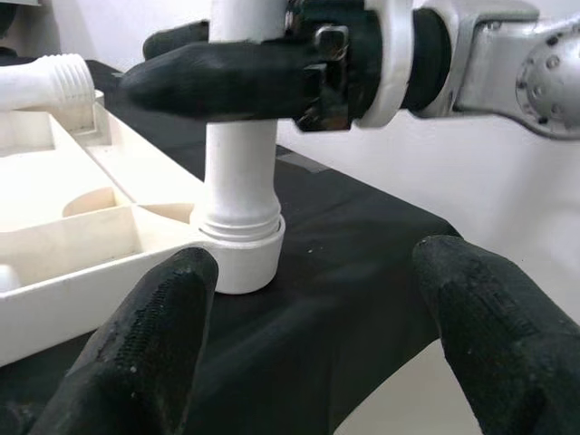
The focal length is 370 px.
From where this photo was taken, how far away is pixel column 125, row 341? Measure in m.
0.062 m.
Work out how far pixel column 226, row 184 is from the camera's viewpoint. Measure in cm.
Maybe 20.7 cm.
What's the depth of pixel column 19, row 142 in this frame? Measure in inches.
About 14.0 in.
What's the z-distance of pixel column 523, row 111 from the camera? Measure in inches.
I'd say 7.2 in.
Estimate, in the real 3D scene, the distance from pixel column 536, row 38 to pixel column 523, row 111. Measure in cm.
Somewhere around 3.3 cm.
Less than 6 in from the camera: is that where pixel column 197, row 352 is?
yep
